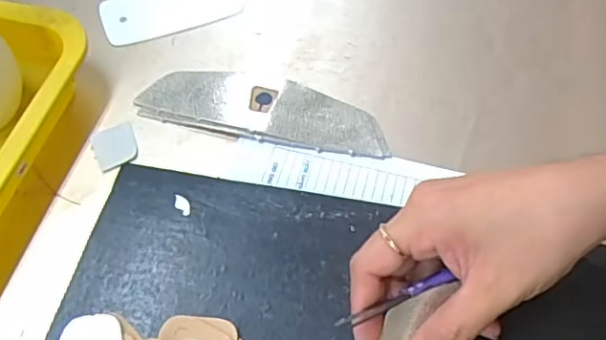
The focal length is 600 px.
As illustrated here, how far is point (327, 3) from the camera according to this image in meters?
0.46

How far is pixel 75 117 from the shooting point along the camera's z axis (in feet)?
1.30

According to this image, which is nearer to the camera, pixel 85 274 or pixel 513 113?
pixel 85 274

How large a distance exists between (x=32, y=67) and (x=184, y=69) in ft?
0.34

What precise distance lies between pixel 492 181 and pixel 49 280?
247 mm

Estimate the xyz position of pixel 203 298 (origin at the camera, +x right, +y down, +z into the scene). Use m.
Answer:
(-0.052, 0.068, 0.314)

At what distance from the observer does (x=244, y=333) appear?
303 mm

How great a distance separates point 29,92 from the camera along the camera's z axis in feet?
1.34

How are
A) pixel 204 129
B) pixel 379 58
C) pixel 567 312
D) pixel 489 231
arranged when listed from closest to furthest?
pixel 489 231, pixel 567 312, pixel 204 129, pixel 379 58

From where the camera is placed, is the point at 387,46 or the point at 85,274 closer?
the point at 85,274

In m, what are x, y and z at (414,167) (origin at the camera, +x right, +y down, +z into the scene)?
(0.072, -0.002, 0.385)

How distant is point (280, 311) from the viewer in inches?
12.22

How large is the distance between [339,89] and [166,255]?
0.17 metres

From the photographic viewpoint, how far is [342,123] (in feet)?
1.30

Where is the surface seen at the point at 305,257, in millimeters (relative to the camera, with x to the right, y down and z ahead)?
(1, 48, 327)

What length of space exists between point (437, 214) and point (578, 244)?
0.198 feet

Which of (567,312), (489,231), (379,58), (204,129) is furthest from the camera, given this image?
(379,58)

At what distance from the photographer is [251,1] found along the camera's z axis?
458 millimetres

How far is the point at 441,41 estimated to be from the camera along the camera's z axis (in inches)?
17.58

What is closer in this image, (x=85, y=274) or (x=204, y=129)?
(x=85, y=274)

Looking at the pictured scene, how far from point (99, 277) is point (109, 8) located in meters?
0.23

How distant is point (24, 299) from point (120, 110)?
13.8 centimetres

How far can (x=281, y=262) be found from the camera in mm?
325
